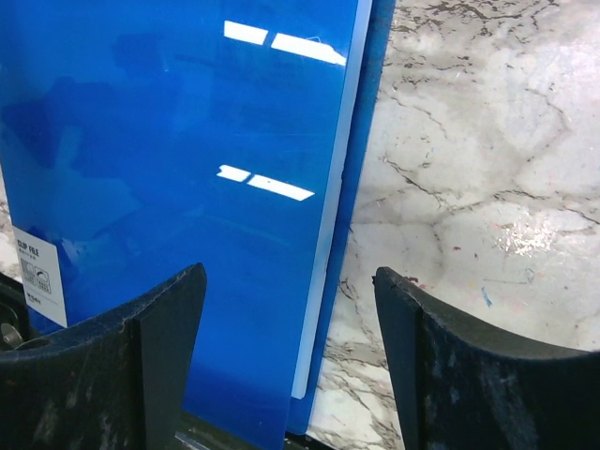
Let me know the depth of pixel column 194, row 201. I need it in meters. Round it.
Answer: 0.22 m
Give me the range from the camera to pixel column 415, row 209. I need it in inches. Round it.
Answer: 7 in
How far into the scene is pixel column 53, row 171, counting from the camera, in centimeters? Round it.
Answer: 26 cm
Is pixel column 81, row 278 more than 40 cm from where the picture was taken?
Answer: no
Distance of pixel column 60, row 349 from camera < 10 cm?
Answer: yes
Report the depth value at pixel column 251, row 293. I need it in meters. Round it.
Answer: 0.23 m
